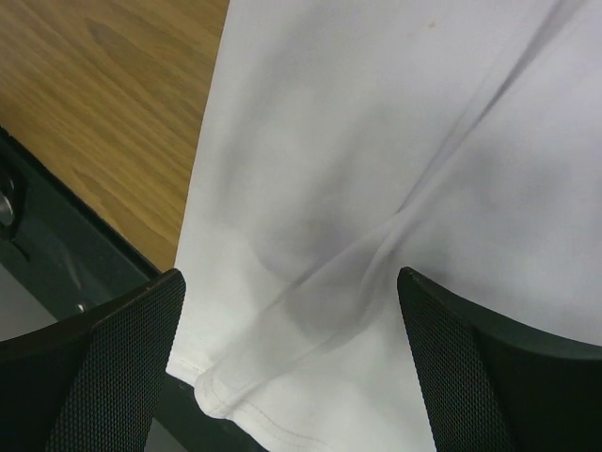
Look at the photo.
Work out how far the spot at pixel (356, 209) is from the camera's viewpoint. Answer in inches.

approx. 6.3 inches

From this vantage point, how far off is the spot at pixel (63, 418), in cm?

approx. 7.5 centimetres

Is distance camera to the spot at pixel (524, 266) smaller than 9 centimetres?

no

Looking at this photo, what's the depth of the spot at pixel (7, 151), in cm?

approx. 26.9 centimetres

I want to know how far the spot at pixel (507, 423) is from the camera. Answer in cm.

approx. 6.9 centimetres

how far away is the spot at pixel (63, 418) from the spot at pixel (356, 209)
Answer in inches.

approx. 4.8 inches

